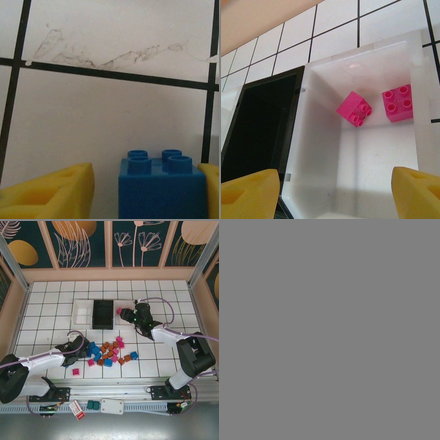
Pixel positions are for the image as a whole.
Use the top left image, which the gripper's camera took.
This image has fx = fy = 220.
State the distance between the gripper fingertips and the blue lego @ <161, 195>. ~1.7 centimeters.
